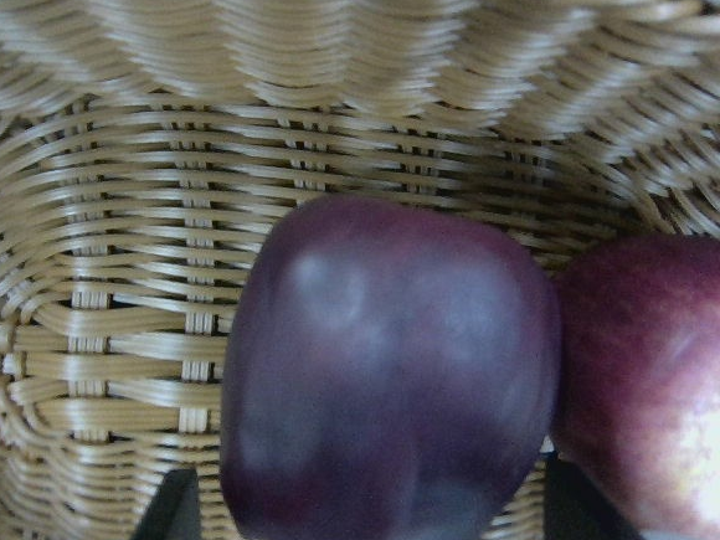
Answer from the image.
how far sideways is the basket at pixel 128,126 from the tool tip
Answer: Close to 6.8 centimeters left.
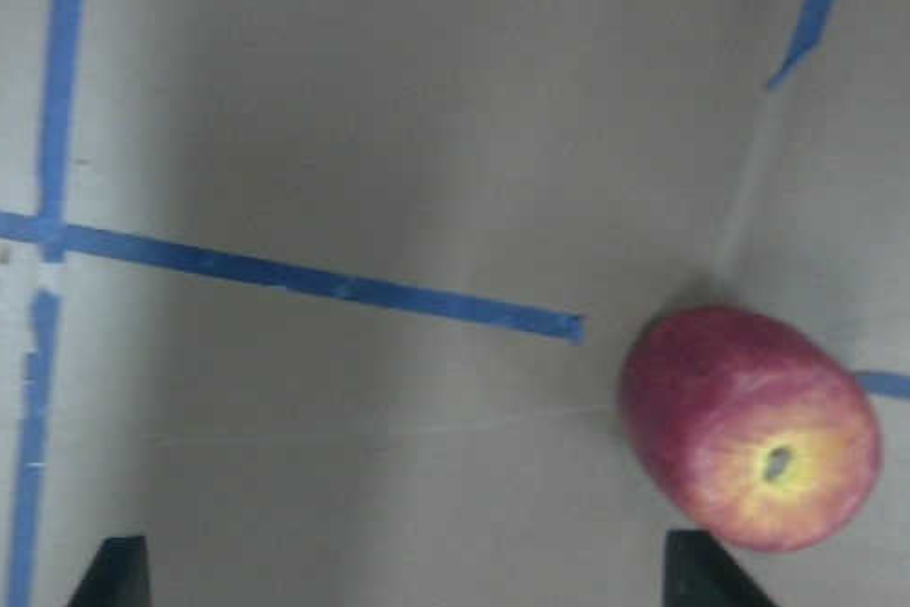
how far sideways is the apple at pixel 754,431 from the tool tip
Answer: Close to 12.5 centimeters right.
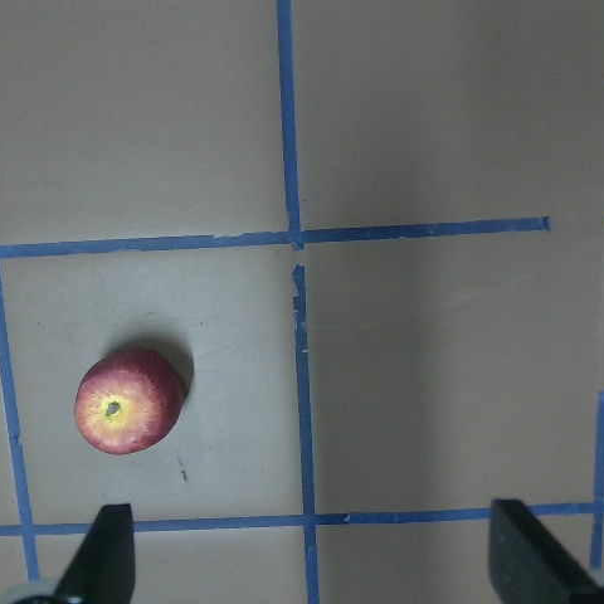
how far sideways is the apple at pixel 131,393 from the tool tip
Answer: Close to 10.7 centimeters left.
